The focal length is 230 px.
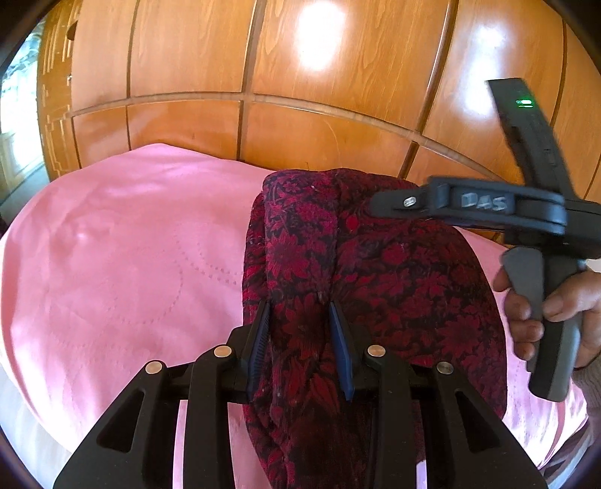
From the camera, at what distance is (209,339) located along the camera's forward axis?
0.602ft

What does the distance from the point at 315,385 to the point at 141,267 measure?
23.0 centimetres

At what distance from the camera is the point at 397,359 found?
7.1 centimetres

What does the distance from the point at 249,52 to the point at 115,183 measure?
391 mm

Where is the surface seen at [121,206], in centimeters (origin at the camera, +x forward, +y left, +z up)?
(28.7, 28.7, 6.6)

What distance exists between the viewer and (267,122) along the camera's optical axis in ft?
1.58

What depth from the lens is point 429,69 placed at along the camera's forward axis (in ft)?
1.08

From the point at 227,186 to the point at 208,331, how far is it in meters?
0.28

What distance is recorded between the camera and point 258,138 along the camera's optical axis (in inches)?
20.05

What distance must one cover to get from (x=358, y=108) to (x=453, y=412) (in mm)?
526

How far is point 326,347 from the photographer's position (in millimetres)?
110

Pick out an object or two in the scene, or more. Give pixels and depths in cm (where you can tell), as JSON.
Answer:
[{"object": "dark red floral cloth garment", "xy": [375, 285]}, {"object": "pink bedspread", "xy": [131, 244], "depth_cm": 23.9}]

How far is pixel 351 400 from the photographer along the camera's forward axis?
0.220ft

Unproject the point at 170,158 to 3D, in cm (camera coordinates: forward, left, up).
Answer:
(44.6, 29.8, 20.3)

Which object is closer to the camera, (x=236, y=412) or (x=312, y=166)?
(x=236, y=412)

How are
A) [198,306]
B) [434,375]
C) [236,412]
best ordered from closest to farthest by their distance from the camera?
[434,375] < [236,412] < [198,306]

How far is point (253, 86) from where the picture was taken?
42.5 cm

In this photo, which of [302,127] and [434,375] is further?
[302,127]
